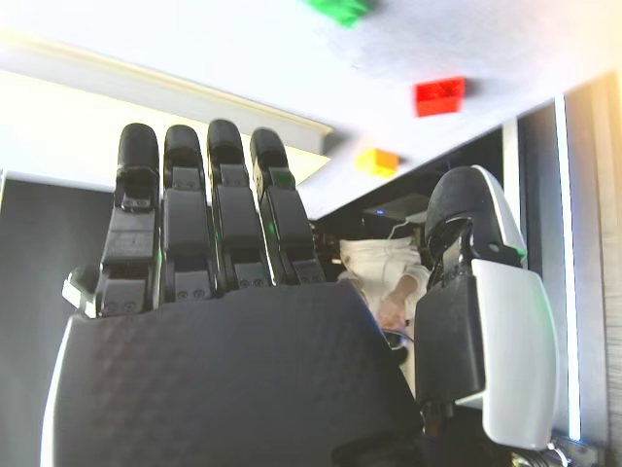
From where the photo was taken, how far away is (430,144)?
31.6 centimetres

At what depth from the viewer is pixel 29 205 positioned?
1.817 feet

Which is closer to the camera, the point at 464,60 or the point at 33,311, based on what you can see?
the point at 464,60

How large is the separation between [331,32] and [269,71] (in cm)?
6.1

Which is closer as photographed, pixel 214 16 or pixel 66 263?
pixel 214 16

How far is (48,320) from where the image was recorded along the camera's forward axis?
55.6 cm

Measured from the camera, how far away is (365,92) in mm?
244

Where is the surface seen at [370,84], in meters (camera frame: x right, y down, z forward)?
(0.044, -0.127, 0.234)

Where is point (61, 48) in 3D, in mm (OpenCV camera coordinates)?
(-184, -148, 212)

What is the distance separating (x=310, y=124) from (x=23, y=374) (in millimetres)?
669

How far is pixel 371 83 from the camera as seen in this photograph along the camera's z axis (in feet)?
0.762

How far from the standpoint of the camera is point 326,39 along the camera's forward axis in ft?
0.636

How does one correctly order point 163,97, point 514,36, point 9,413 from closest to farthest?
point 514,36 → point 163,97 → point 9,413

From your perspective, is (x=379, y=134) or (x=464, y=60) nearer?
(x=464, y=60)

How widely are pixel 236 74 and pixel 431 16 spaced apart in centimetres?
14.3

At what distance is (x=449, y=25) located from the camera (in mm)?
174

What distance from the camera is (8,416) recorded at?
0.513 meters

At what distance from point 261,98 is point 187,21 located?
0.286 feet

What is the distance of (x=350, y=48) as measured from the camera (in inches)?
7.86

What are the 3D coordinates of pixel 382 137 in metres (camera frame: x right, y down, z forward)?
(0.070, -0.114, 0.313)

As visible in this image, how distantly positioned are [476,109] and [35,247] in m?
0.726

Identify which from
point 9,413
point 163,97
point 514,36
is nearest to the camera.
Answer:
point 514,36

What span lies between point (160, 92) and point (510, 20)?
0.859 feet
